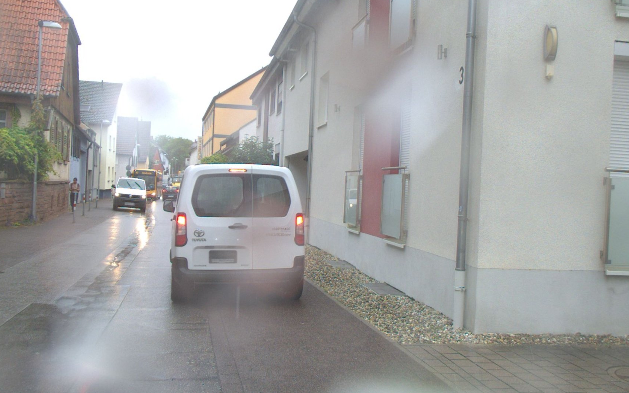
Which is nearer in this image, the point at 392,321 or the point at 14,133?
the point at 392,321

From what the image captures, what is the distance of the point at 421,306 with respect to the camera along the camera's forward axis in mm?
8002

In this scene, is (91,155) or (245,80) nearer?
(91,155)

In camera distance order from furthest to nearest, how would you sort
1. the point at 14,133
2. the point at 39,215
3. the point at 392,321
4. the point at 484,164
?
the point at 39,215 > the point at 14,133 > the point at 392,321 > the point at 484,164

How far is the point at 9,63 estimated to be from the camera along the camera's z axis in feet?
69.3

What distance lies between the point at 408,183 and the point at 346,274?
132 inches

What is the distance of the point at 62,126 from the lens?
81.7 ft

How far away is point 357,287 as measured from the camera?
9.53m

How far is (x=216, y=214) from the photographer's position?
24.7ft

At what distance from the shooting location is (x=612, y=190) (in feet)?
22.5

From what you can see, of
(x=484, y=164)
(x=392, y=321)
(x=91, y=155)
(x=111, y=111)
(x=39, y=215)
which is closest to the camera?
(x=484, y=164)

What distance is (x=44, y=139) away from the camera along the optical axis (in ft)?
63.8

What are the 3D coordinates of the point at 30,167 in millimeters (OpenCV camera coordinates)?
(-8942, -885, 18635)

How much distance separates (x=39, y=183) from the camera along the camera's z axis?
66.5 feet

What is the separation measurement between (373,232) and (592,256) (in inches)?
176

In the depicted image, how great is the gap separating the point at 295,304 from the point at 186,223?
1.73 m

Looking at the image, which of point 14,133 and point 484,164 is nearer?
point 484,164

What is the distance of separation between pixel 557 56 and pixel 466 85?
1033 millimetres

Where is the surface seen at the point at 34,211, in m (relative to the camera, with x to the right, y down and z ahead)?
(-9.21, 0.47, 19.48)

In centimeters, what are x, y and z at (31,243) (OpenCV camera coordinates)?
(-664, 106, 1391)

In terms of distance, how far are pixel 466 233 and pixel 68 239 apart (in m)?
12.3

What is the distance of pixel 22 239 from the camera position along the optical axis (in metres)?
15.2

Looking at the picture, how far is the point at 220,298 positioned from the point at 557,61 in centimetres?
485
